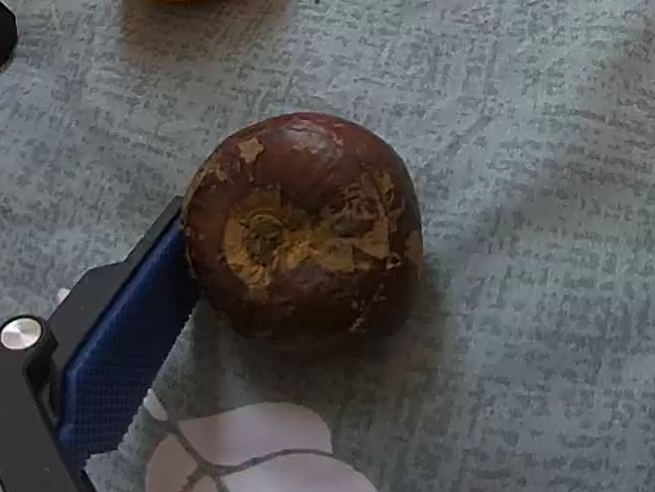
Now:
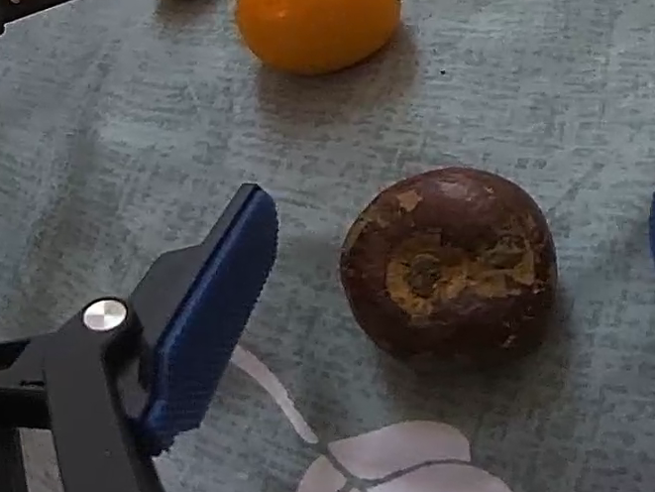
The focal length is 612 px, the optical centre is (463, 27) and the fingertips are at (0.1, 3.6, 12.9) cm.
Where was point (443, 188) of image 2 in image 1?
[289, 138]
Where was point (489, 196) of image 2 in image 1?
[337, 149]
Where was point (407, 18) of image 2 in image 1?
out of view
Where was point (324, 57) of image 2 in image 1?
out of view
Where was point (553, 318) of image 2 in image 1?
[420, 296]
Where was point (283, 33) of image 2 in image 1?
out of view
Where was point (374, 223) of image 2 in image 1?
[213, 175]
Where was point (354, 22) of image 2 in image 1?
out of view
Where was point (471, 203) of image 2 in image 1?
[317, 156]
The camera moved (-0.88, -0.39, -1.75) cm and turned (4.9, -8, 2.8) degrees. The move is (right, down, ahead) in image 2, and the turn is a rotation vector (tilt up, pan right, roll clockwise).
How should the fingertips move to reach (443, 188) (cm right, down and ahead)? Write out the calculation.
Same point in image 1: (289, 138)
Lens distortion: too large to triangulate
Depth: about 11.1 cm
Right of the camera = (x - centre x) * depth / focal length = (443 - 463) * 11.1 / 612 = -0.4 cm
Down from the camera = (y - centre y) * depth / focal length = (188 - 27) * 11.1 / 612 = 2.9 cm
Offset = (right, down, depth) - fingertips = (-0.4, 2.9, 11.1) - (0.1, 3.6, 12.9) = (-0.5, -0.7, -1.8) cm
If I closed now, would that point be between the fingertips? maybe
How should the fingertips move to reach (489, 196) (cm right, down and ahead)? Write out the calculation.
Same point in image 1: (337, 149)
Lens distortion: small
With the camera's turn undone = (337, 149) rotated by (-4.9, 8, -2.8) degrees = (430, 206)
Disparity in x = 430 - 489 = -59 px
Pixels from centre = 430 - 463 = -33 px
Depth = (focal length * move right - pixels from centre * move ahead) / disparity = (612 * (-0.88) - (-33) * (-1.75)) / (-59) = (-538.56 - 57.75) / (-59) = -596.31 / (-59) = 10.1 cm
Right of the camera = (x - centre x) * depth / focal length = (489 - 463) * 10.1 / 612 = 0.4 cm
Down from the camera = (y - centre y) * depth / focal length = (196 - 27) * 10.1 / 612 = 2.8 cm
Offset = (right, down, depth) - fingertips = (0.4, 2.8, 10.1) - (0.1, 3.6, 12.9) = (0.3, -0.8, -2.8) cm
If I closed now, would that point be between the fingertips? maybe
